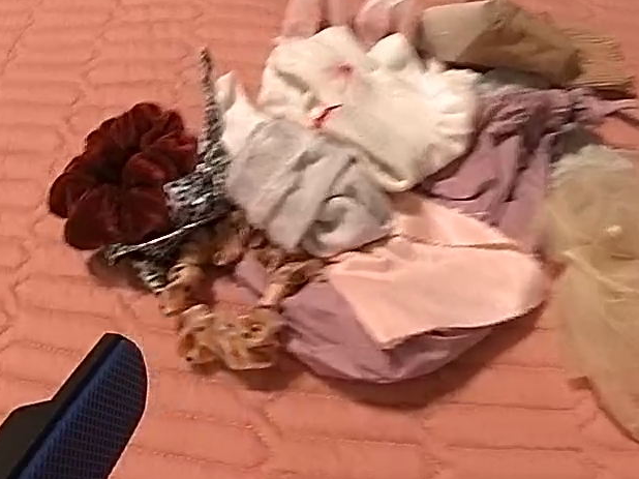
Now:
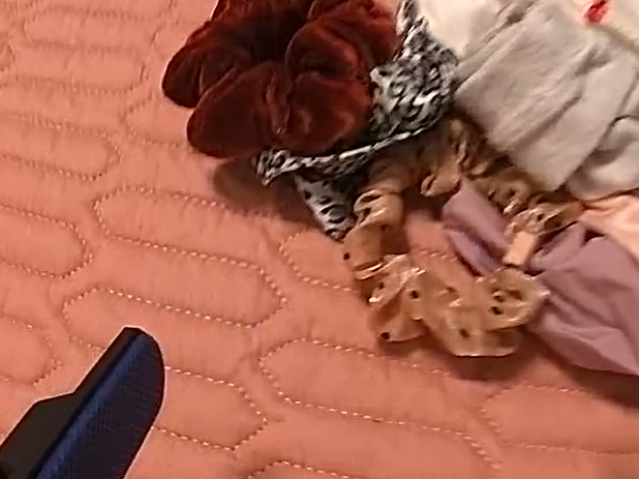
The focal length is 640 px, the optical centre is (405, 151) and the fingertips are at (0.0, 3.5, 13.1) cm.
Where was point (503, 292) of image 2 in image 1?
[256, 324]
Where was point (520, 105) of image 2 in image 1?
[257, 196]
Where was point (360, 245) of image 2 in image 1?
[169, 300]
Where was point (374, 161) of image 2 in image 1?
[182, 244]
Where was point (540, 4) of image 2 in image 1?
[268, 125]
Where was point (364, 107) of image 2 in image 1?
[164, 208]
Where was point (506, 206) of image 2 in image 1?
[270, 266]
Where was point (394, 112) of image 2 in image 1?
[181, 210]
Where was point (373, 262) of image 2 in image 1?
[177, 311]
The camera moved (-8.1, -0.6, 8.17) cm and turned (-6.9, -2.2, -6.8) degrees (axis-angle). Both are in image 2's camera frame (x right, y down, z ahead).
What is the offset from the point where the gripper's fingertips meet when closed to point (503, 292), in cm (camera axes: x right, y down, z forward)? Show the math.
Match in image 1: (256, 324)
Lens distortion: small
With the camera's turn undone = (256, 324) rotated by (6.9, 2.2, 6.8) degrees = (270, 226)
Parallax in x = 270 − 503 = -233 px
Pixels from centre = 270 − 405 = -135 px
Depth = (focal length × move right − pixels from centre × move ahead) ÷ parallax = (640 × (-8.1) − (-135) × 8.17) ÷ (-233) = (-5184 − (-1102.95)) ÷ (-233) = -4081.05 ÷ (-233) = 17.5 cm
Right of the camera = (x − centre x) × depth ÷ focal length = (503 − 405) × 17.5 ÷ 640 = 2.7 cm
Down from the camera = (y − centre y) × depth ÷ focal length = (292 − 151) × 17.5 ÷ 640 = 3.9 cm
From the fingertips = (right, down, depth) − fingertips = (2.7, 3.9, 17.5) − (0.0, 3.5, 13.1) = (2.7, 0.4, 4.4) cm
Is that point where the fingertips would close? no
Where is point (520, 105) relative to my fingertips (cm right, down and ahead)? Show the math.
Match in image 1: (257, 196)
Lens distortion: small
With the camera's turn undone = (257, 196) rotated by (6.9, 2.2, 6.8) degrees = (283, 103)
Parallax in x = 283 − 520 = -237 px
Pixels from centre = 283 − 405 = -122 px
Depth = (focal length × move right − pixels from centre × move ahead) ÷ parallax = (640 × (-8.1) − (-122) × 8.17) ÷ (-237) = (-5184 − (-996.74)) ÷ (-237) = -4187.26 ÷ (-237) = 17.7 cm
Right of the camera = (x − centre x) × depth ÷ focal length = (520 − 405) × 17.7 ÷ 640 = 3.2 cm
Down from the camera = (y − centre y) × depth ÷ focal length = (105 − 151) × 17.7 ÷ 640 = -1.3 cm
From the fingertips = (right, down, depth) − fingertips = (3.2, -1.3, 17.7) − (0.0, 3.5, 13.1) = (3.2, -4.8, 4.6) cm
Is that point where the fingertips would close? no
